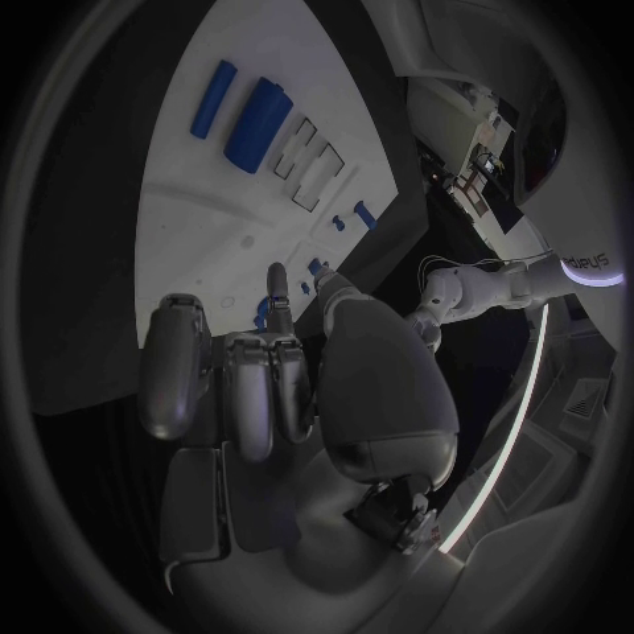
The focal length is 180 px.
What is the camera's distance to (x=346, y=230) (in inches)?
12.32

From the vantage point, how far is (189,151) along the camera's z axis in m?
0.099

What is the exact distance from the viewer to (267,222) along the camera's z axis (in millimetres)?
206

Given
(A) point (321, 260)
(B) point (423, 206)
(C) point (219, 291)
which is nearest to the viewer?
(C) point (219, 291)

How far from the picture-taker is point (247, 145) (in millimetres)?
109

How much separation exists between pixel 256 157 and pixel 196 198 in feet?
0.215

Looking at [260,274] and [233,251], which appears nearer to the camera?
[233,251]

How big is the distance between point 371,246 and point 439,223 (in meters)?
1.261

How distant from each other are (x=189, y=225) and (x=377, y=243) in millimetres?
416

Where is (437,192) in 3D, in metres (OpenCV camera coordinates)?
(1.114, -0.884, 1.203)

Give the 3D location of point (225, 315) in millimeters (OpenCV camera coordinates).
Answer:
(-150, -1, 283)

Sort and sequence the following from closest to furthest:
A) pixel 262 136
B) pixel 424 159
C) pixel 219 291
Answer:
pixel 262 136 → pixel 219 291 → pixel 424 159

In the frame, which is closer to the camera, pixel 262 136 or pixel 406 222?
pixel 262 136

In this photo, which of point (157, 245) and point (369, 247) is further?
point (369, 247)

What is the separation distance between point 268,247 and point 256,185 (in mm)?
83

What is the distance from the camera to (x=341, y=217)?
0.276 metres

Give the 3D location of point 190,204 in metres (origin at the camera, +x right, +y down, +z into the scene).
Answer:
(-0.113, -0.083, 0.129)

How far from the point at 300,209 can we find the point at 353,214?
112mm

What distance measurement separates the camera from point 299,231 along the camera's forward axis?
0.830ft

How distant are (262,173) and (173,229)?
9.9cm

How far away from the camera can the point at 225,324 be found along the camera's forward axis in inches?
11.84

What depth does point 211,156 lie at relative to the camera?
0.114m

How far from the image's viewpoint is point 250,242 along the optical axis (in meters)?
0.209
